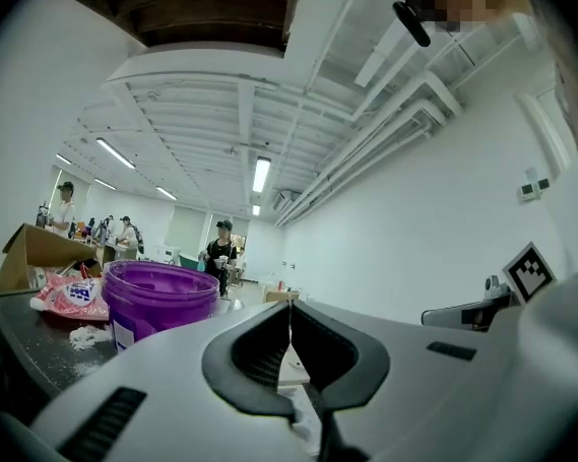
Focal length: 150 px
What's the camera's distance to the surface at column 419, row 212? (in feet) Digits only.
3.6
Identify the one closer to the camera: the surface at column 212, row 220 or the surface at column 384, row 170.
surface at column 384, row 170
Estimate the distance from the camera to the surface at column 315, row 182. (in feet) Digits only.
7.5
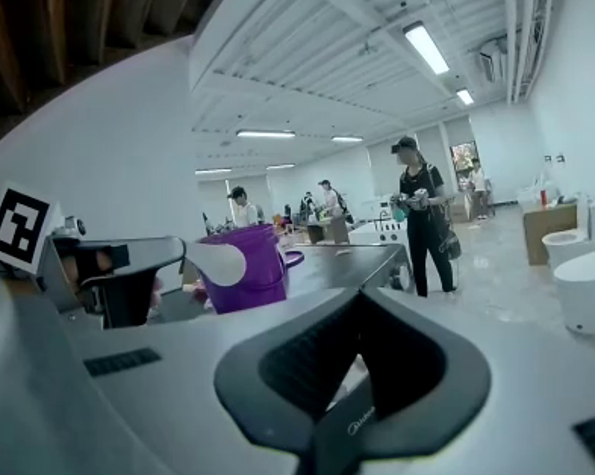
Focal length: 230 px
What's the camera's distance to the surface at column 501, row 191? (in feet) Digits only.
11.0
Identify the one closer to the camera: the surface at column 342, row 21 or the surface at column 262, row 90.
surface at column 342, row 21
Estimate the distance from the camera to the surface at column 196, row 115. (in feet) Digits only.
10.5
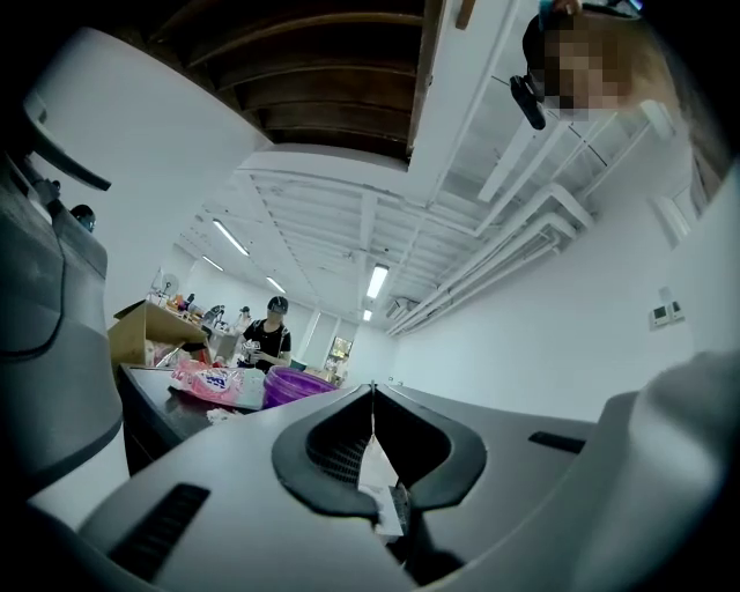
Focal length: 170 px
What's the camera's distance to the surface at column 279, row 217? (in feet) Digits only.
8.1
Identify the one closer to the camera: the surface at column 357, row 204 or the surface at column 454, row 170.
surface at column 454, row 170
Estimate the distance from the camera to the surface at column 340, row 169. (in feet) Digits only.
4.0
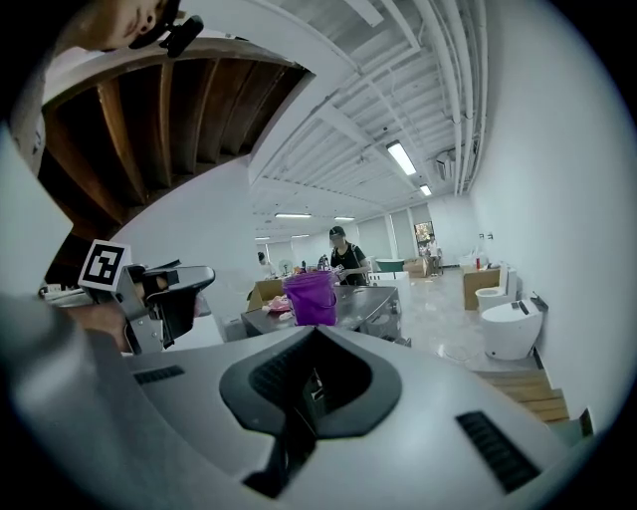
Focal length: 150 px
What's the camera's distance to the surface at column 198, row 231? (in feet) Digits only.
4.2
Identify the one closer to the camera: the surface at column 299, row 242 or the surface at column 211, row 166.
surface at column 211, row 166
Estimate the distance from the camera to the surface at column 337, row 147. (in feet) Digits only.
6.7
